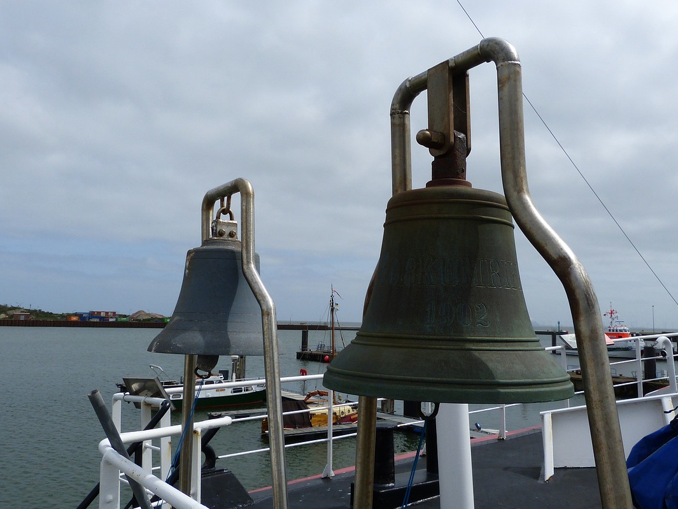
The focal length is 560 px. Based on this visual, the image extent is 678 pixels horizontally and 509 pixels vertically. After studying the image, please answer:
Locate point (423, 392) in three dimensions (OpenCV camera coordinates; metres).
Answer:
(0.21, 0.35, 1.41)

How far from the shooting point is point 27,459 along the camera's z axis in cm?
2114

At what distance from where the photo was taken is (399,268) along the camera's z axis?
1.74 meters

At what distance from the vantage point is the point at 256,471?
19.7 meters

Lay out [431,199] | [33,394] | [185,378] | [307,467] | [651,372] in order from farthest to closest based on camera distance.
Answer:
1. [33,394]
2. [651,372]
3. [307,467]
4. [185,378]
5. [431,199]

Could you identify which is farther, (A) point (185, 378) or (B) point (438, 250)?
(A) point (185, 378)

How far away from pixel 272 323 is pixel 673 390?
25.7ft

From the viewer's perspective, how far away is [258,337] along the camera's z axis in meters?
3.18

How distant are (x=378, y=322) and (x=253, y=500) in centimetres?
440

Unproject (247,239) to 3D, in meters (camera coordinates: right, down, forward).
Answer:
(-0.47, -0.08, 2.89)

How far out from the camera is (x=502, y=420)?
7.75m

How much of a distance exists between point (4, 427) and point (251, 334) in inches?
1143

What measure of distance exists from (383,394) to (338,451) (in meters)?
22.8

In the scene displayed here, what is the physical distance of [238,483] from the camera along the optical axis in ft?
18.6

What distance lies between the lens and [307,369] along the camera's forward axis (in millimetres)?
67167

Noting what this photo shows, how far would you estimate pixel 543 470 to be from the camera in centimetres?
566

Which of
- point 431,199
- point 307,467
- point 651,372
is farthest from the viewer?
point 651,372

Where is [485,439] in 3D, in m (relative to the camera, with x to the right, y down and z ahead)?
(2.06, 2.59, 7.82)

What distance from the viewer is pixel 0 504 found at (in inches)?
638

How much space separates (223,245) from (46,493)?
57.9 ft

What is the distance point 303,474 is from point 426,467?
15501mm

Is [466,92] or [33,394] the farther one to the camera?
[33,394]

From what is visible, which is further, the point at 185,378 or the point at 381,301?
the point at 185,378
